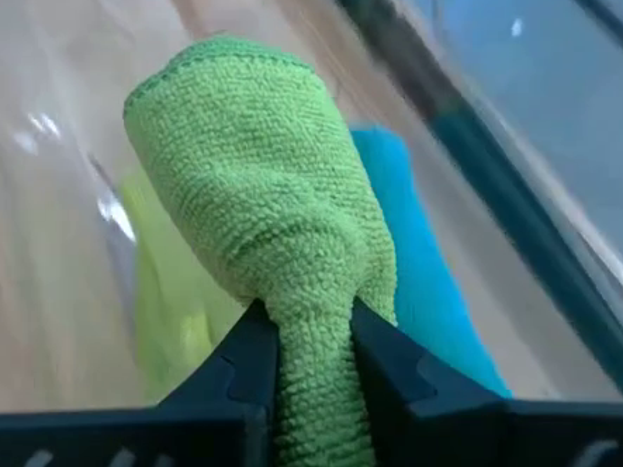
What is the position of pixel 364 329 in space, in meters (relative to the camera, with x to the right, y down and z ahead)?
(0.010, 0.018, 0.087)

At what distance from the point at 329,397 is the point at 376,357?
1.1cm

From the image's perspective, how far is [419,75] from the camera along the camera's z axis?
0.281m

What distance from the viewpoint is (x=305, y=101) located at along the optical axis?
0.115m

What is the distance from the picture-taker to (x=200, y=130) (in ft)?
0.351

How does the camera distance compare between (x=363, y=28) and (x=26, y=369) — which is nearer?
(x=26, y=369)

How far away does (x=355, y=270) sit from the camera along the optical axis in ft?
0.320

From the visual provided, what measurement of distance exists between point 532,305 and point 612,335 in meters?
0.039

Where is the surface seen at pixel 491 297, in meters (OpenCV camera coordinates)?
(0.089, 0.032, 0.238)

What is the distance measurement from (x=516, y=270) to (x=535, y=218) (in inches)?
1.21

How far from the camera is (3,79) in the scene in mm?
244

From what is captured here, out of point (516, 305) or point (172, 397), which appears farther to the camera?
point (516, 305)

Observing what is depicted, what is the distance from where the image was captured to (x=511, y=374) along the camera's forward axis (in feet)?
0.738

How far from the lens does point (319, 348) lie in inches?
3.23

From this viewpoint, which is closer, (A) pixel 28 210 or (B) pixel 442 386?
(B) pixel 442 386

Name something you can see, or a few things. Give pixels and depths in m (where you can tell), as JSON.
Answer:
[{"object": "teal blue towel", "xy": [415, 272]}, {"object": "rolled lime-green towel", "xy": [273, 252], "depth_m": 0.093}]

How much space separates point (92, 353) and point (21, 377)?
3.2cm

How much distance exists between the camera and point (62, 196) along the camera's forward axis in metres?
0.225
